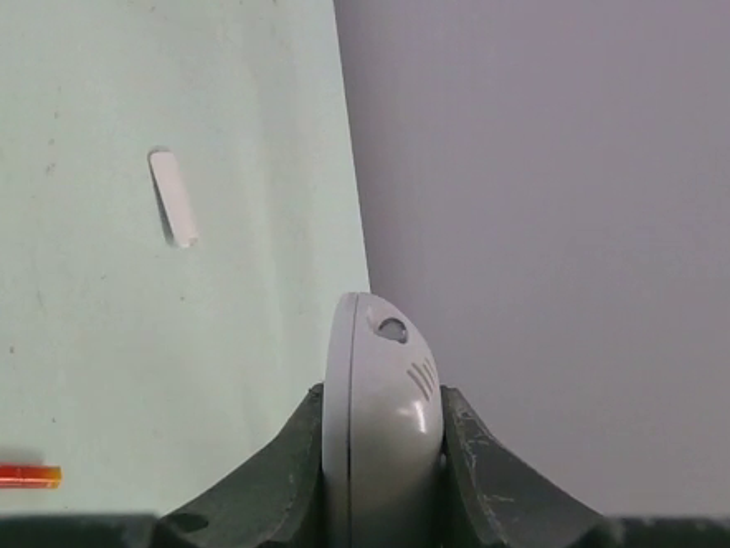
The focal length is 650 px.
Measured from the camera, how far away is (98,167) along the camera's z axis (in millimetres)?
358

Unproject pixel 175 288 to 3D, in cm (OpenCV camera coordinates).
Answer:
(-11.8, 0.9, 41.1)

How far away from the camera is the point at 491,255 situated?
31.58 inches

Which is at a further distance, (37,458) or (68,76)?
(68,76)

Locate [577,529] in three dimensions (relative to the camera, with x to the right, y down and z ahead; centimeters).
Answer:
(2.4, 2.9, 7.1)

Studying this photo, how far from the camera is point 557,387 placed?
0.790m

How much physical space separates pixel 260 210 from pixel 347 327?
43.1cm

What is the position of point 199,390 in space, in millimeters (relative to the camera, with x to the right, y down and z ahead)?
(-108, 76, 422)

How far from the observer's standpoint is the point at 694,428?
74.2 cm

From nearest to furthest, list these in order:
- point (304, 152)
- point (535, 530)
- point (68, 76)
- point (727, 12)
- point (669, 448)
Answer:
point (535, 530) < point (68, 76) < point (304, 152) < point (727, 12) < point (669, 448)

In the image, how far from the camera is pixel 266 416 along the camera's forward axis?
19.83 inches

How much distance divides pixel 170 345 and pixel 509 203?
0.505m

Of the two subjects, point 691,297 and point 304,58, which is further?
point 691,297

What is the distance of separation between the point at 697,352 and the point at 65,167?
0.688m

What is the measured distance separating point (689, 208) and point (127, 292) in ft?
2.038

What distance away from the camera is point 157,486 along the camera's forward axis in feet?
1.219

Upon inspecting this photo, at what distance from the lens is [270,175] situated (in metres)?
0.555

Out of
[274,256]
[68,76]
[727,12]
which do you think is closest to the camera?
[68,76]

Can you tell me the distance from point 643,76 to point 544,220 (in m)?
0.194

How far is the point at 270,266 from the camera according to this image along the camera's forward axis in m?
0.535

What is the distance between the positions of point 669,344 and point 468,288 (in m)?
0.250

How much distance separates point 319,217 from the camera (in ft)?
2.132

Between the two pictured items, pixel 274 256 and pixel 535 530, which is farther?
pixel 274 256
